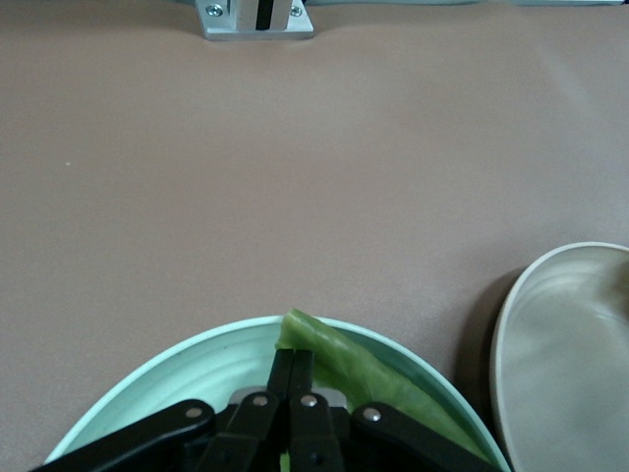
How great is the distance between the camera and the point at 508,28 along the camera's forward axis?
362mm

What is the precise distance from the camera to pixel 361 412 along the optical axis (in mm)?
111

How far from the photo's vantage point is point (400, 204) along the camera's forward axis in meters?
0.244

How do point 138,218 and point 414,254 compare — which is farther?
point 414,254

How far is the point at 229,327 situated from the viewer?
157 millimetres

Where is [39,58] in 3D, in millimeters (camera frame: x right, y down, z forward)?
(-165, -108, 224)

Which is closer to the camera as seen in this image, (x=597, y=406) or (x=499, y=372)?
(x=499, y=372)

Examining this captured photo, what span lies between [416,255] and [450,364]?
0.212 ft

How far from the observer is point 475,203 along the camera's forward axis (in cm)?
26.0

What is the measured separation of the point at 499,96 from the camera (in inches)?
12.41

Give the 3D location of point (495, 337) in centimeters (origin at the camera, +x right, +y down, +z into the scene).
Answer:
(9.2, 5.1, 19.7)

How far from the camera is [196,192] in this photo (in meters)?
0.213

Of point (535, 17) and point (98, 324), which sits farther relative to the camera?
point (535, 17)

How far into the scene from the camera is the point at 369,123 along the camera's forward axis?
10.49 inches

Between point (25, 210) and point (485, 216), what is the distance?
0.878 ft

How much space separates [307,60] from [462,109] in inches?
4.96

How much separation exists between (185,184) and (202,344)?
98 mm

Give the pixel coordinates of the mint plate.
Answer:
(147,399)
